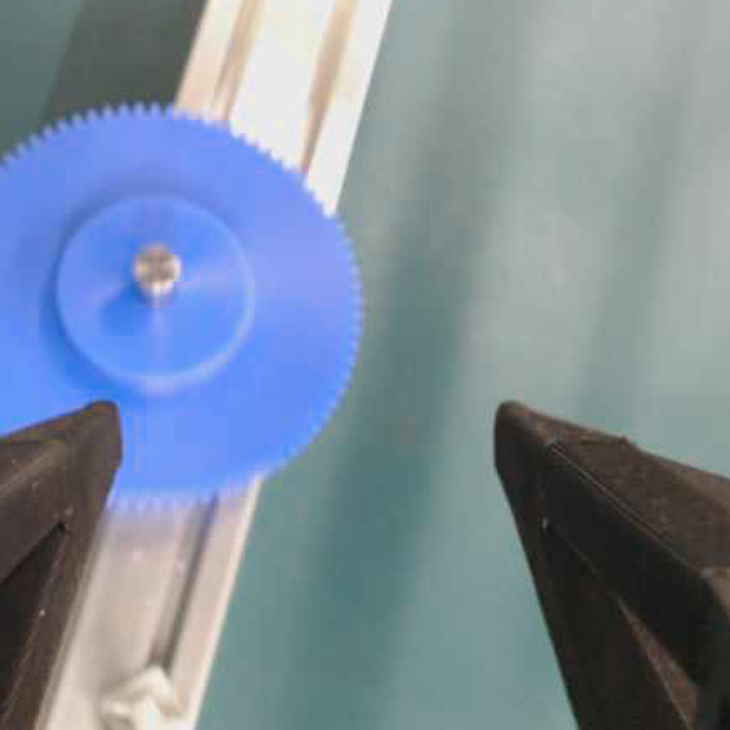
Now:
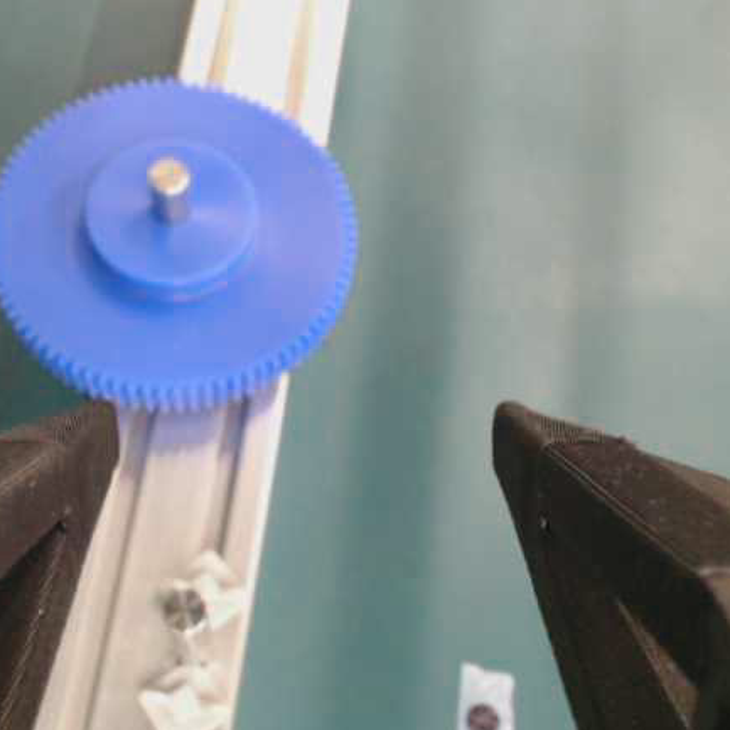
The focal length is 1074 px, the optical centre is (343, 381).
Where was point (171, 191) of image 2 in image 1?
[156, 287]
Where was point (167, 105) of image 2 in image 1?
[161, 144]
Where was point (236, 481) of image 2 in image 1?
[194, 585]
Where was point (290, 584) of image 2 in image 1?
[239, 690]
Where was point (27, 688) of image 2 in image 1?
on the gripper
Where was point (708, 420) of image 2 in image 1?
hidden
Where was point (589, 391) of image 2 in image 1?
hidden
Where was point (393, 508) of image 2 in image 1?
[356, 611]
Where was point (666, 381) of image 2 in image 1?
hidden
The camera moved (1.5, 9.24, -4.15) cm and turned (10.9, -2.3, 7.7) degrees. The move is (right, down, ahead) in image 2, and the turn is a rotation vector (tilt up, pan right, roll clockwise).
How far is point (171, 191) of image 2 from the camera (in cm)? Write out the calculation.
Same point in image 1: (156, 287)
Lens distortion: small
With the camera's turn undone = (156, 287) rotated by (-10.9, 2.3, -7.7) degrees = (202, 514)
Parallax in y = 514 - 191 = 323 px
Pixels from centre = 514 - 381 = 133 px
Depth = (focal length * move down - pixels from centre * move ahead) / parallax = (1074 * 9.24 - 133 * (-4.15)) / 323 = (9923.76 - (-551.95)) / 323 = 10475.71 / 323 = 32.4 cm
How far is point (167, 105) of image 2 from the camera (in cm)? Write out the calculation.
Same point in image 1: (161, 144)
Lens distortion: small
With the camera's turn undone = (161, 144) rotated by (-10.9, 2.3, -7.7) degrees = (193, 375)
Parallax in y = 375 - 105 = 270 px
Pixels from centre = 375 - 381 = -6 px
Depth = (focal length * move down - pixels from centre * move ahead) / parallax = (1074 * 9.24 - (-6) * (-4.15)) / 270 = (9923.76 - 24.9) / 270 = 9898.86 / 270 = 36.7 cm
